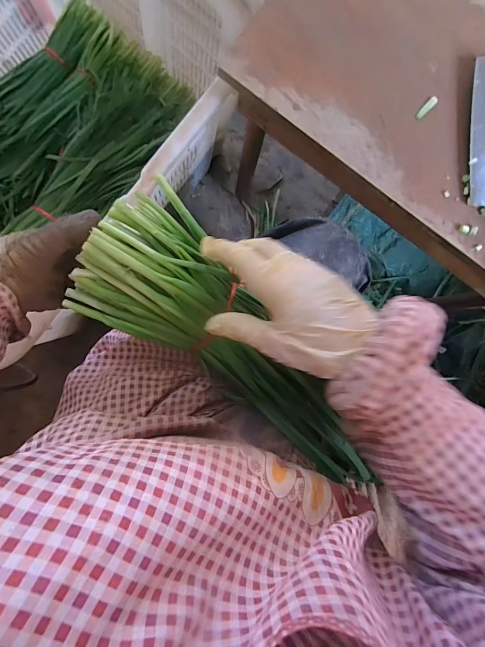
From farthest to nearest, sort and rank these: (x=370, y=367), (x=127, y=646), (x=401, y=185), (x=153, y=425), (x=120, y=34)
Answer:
(x=120, y=34)
(x=401, y=185)
(x=153, y=425)
(x=370, y=367)
(x=127, y=646)

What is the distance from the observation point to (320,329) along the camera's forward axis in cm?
22.4

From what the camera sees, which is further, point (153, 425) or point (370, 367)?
point (153, 425)

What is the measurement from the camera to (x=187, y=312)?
29.2 cm

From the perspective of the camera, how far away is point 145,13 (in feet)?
1.989

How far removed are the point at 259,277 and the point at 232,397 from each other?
0.162 metres

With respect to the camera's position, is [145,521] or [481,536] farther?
[481,536]

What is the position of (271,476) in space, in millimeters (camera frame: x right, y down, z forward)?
(19, 100, 217)

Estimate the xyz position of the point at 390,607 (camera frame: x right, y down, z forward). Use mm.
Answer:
(100, 192, 223)

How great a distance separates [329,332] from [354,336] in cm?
1.6

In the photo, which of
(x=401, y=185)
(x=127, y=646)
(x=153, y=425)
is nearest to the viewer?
(x=127, y=646)

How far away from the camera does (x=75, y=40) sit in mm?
644

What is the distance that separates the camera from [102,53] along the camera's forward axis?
2.110 ft

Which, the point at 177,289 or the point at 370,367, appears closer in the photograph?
the point at 370,367

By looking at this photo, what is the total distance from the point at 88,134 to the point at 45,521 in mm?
692

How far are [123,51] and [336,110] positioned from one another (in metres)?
0.506

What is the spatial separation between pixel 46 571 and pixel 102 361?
0.942 feet

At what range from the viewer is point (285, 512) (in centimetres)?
21.5

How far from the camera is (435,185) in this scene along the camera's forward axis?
0.427 metres

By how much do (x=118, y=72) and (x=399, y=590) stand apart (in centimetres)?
87.6

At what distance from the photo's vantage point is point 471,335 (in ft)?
2.292

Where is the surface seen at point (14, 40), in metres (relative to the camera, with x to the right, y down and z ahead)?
(-0.430, -0.534, 0.624)

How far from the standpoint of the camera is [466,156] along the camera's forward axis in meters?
0.421
